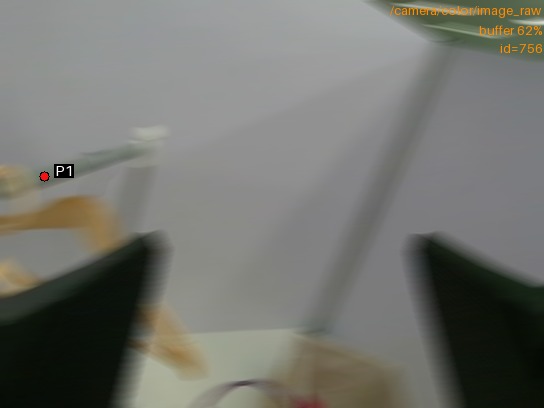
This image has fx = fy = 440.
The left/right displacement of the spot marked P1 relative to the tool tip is 0.257 m to the left.
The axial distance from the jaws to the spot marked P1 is 0.217 m.
